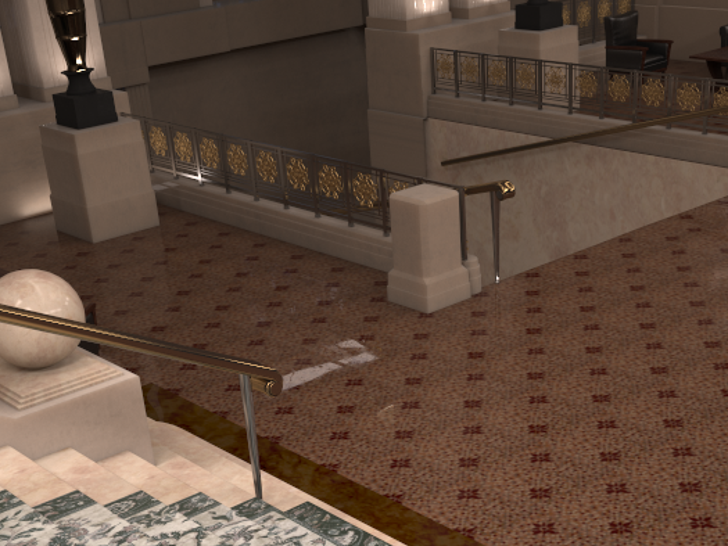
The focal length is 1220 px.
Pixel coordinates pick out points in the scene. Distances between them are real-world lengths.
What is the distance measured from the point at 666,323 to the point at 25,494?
487cm

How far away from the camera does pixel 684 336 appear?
8.27 meters

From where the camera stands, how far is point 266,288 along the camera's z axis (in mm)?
9813

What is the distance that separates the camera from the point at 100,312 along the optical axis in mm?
9565

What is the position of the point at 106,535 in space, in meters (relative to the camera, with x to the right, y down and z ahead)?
(-1.04, 1.04, 4.84)

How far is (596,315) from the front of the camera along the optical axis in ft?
28.7

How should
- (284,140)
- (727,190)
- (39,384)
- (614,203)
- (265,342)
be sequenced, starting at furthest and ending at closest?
(284,140) → (614,203) → (727,190) → (265,342) → (39,384)

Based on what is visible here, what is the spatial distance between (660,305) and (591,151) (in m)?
4.99

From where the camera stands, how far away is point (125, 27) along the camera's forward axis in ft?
66.2

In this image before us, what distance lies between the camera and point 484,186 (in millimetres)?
9334

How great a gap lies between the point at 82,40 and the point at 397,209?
3780mm

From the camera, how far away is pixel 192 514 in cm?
547

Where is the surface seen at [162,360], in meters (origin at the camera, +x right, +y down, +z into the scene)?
(-1.39, 0.61, 8.51)

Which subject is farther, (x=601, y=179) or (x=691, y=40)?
(x=691, y=40)

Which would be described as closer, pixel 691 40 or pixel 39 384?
pixel 39 384

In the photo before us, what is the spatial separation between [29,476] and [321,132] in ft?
61.7

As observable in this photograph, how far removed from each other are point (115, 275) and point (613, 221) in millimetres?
5747

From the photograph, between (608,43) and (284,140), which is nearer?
(608,43)

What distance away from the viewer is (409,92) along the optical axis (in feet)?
51.1

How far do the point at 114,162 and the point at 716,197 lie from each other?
584 centimetres

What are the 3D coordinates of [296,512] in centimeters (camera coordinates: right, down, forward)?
(-34, 118, 603)

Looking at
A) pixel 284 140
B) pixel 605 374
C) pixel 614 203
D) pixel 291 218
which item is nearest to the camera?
pixel 605 374

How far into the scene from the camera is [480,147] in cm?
1489
